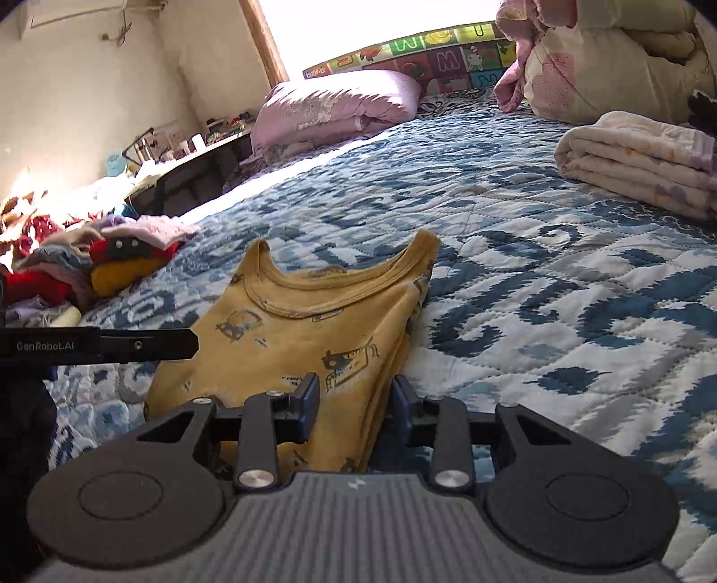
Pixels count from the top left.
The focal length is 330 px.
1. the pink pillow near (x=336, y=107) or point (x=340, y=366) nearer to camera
point (x=340, y=366)
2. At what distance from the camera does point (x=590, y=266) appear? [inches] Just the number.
7.5
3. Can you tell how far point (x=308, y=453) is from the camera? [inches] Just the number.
4.4
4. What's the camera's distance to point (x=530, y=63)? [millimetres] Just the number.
630
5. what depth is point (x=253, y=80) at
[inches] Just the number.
65.2
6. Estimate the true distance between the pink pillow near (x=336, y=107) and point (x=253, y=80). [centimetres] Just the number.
103.6
